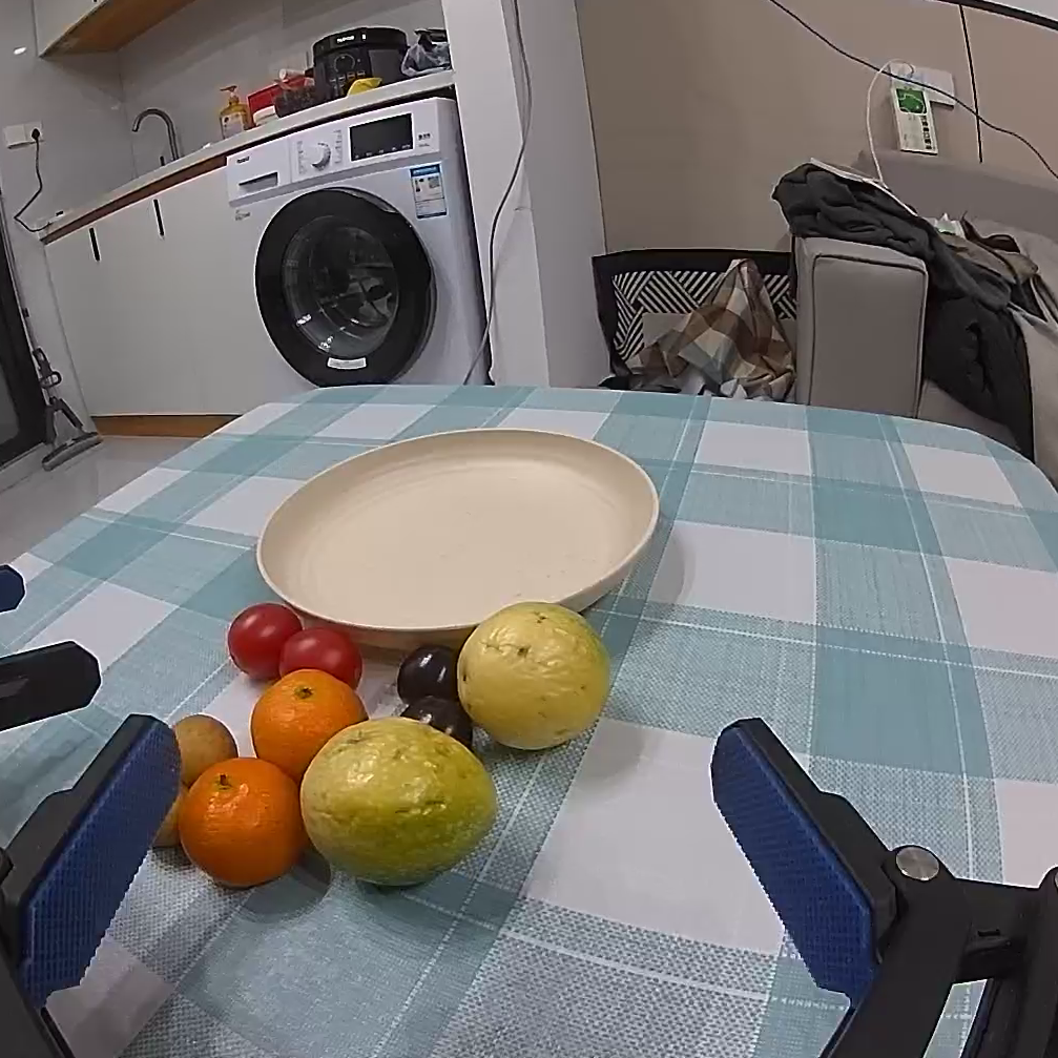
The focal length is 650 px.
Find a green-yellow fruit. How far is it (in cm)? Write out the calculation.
Pixel: (535, 667)
Opposite edges: (458, 675), (609, 675)
Span in the image = 609 - 458 = 151 px
Actual span ≈ 4.7 cm
Distance = focal length × actual span / span in the image = 650 × 4.7 / 151 = 20.2 cm
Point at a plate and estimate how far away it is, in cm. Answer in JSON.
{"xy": [413, 539], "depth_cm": 33.7}
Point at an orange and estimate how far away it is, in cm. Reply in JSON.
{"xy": [237, 824], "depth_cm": 16.3}
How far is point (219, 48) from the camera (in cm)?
166.8
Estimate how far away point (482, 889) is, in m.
0.167
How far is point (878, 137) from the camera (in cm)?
102.5
